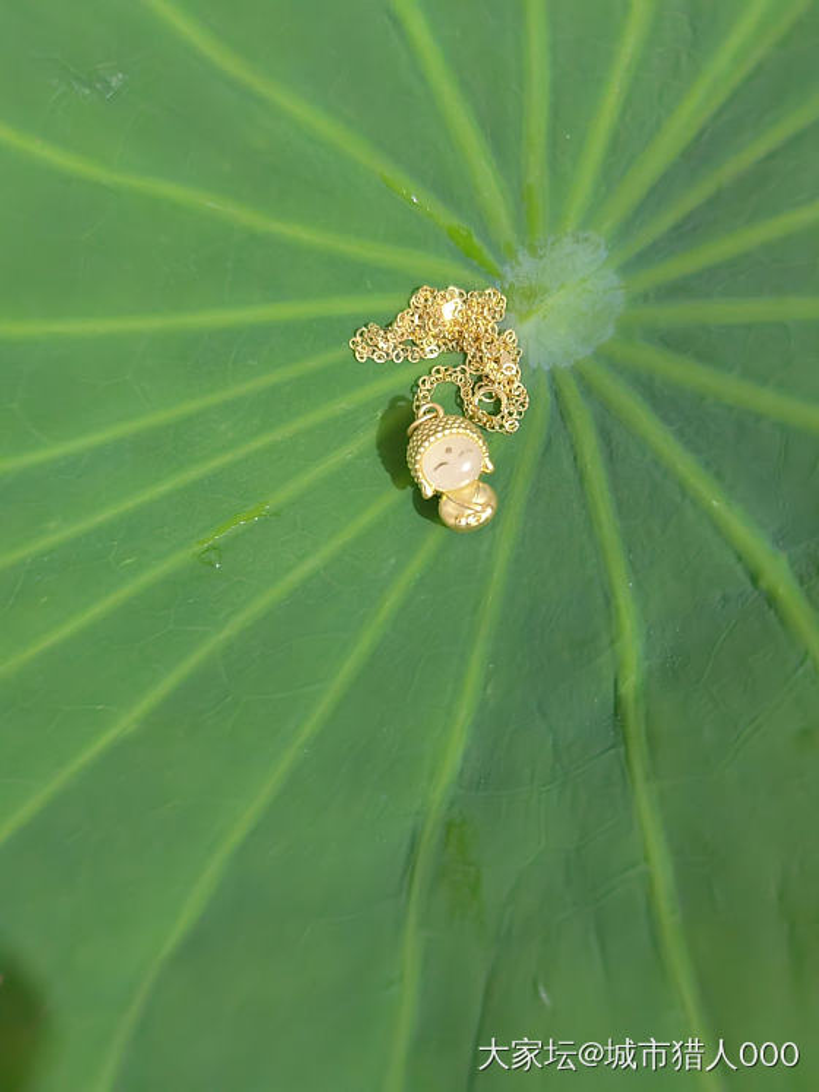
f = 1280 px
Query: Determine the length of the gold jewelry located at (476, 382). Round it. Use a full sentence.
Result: At full length, the gold jewelry located at (476, 382) measures close to 0.04 m.
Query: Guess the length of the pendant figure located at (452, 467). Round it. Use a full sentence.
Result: Along its longest axis, the pendant figure located at (452, 467) measures 0.02 m.
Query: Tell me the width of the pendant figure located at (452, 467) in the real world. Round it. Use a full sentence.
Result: For the pendant figure located at (452, 467), the width is 0.01 m.
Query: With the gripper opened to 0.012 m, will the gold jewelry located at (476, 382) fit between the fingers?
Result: nope
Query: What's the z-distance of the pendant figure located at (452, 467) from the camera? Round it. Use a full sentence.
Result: Looking through the camera, the pendant figure located at (452, 467) is about 0.18 m away.
